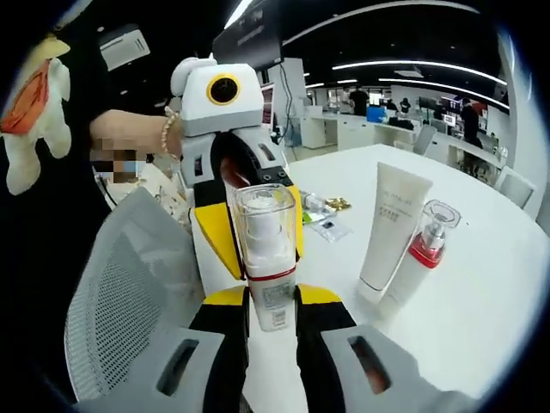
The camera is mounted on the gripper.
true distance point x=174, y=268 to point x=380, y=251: 13.4 inches
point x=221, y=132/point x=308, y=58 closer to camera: point x=221, y=132
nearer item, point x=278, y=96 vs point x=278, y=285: point x=278, y=285
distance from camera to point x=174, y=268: 11.8 inches
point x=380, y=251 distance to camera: 6.9 inches
